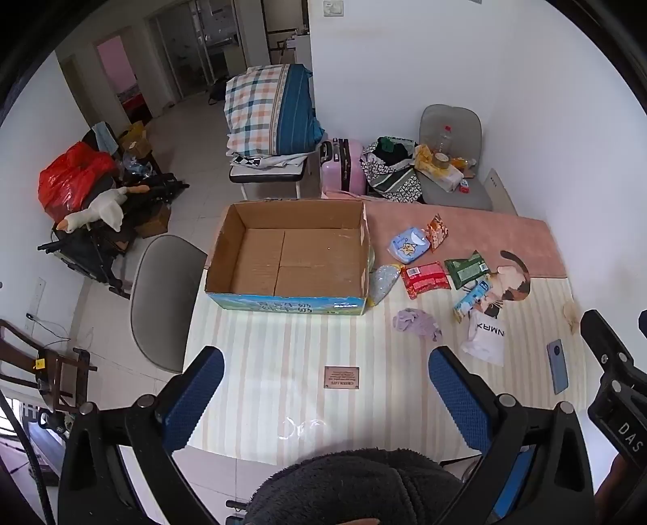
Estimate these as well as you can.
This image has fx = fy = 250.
The photo places the spot at pixel (138, 299) at a depth of forty-six centimetres.
The photo places the spot at pixel (417, 88) at a depth of ninety-two centimetres.
The photo places the spot at pixel (408, 412) at a depth of forty-five centimetres.
